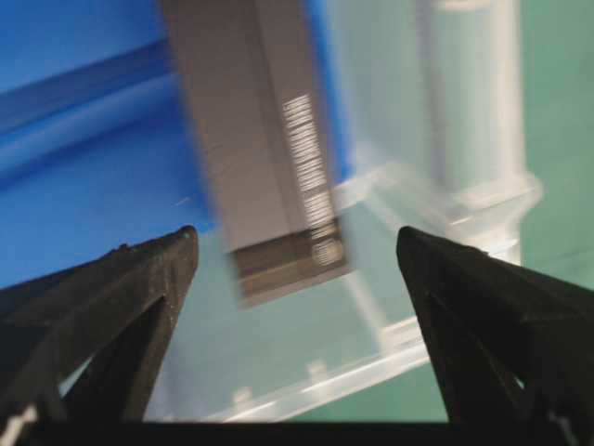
Which is closer to the camera if you compare the point at (266, 135) and the point at (67, 127)? The point at (266, 135).
Please tell me the depth of the point at (210, 76) as seen from the camera. Approximately 0.217 m.
Compare the point at (411, 177) with the point at (254, 188): which one is closer to the camera? The point at (254, 188).
If I drew a straight line from the point at (254, 188) to the point at (176, 413), how long would it be? Approximately 0.093 m.
How far back from the lens is the point at (176, 413)? Approximately 0.229 m.
What's the camera's distance to the point at (395, 293)? Approximately 0.258 m.
